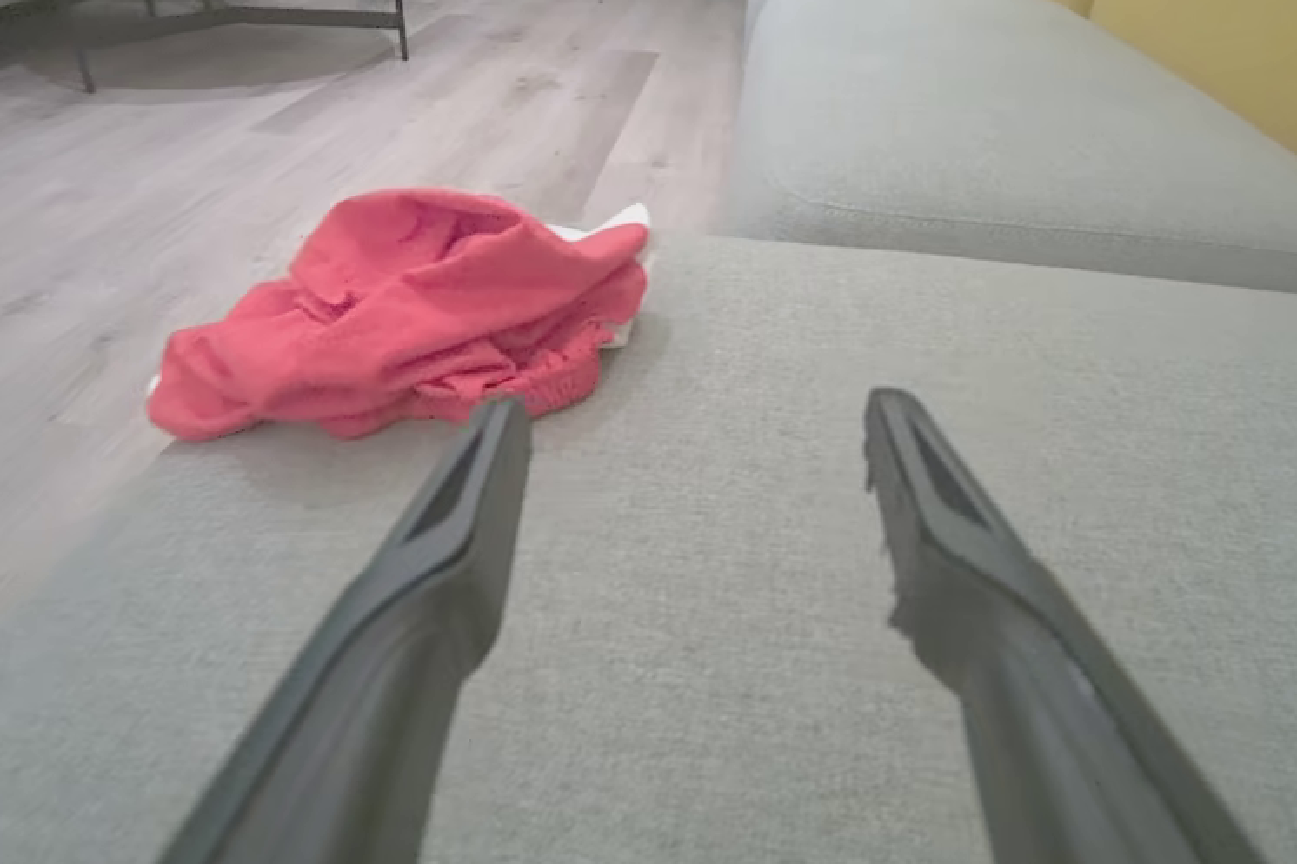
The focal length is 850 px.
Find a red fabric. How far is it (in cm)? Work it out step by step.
Location: (440, 310)
Edges: (229, 315), (636, 310)
Span in the image = sqrt((636 - 229)^2 + (315 - 310)^2) = 407 px
Real span: about 17.4 cm
Depth = focal length * real span / span in the image = 850 * 17.4 / 407 = 36.3 cm
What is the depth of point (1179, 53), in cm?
119.1
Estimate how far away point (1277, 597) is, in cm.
28.2
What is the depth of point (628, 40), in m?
2.567
